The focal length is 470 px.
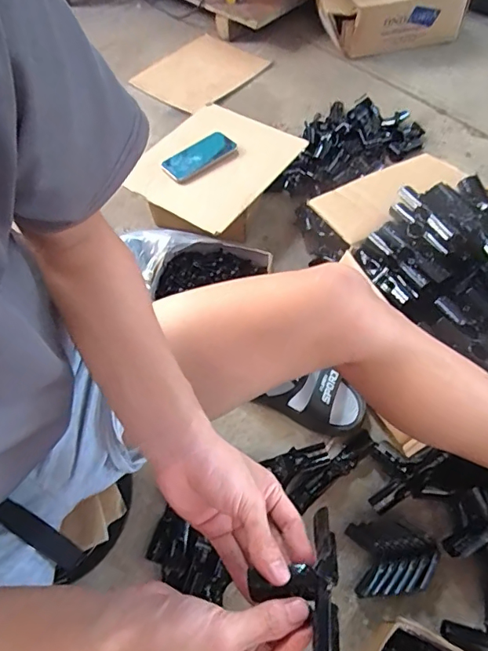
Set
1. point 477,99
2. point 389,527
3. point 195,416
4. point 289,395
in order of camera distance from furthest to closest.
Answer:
point 477,99 → point 289,395 → point 389,527 → point 195,416

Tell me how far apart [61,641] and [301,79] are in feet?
4.510

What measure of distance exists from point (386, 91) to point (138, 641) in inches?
51.65

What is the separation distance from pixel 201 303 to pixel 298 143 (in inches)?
21.85

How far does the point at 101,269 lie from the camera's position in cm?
41.4

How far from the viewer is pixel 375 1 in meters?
1.271

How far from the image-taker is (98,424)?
50.4 cm

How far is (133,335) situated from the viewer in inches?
16.04

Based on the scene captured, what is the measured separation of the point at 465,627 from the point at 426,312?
39.9 cm

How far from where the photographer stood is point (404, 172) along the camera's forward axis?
85.8 centimetres

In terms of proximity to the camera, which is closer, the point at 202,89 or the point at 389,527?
the point at 389,527

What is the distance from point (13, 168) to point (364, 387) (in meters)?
0.438

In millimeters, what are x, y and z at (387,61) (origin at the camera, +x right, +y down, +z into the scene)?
(401, -735, 1311)

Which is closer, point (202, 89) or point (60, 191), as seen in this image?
point (60, 191)

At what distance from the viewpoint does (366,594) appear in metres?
0.614

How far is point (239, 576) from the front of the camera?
0.382 meters

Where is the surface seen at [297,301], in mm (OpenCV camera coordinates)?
(60, -27, 526)

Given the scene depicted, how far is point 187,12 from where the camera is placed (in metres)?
1.479

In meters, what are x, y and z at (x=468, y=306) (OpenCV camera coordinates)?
(0.314, -0.027, 0.657)

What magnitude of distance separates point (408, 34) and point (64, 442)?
1348mm

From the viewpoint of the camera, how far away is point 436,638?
511 millimetres

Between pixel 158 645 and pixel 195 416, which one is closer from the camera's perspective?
pixel 158 645

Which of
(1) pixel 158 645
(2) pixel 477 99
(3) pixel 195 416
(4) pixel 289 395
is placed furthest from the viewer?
(2) pixel 477 99
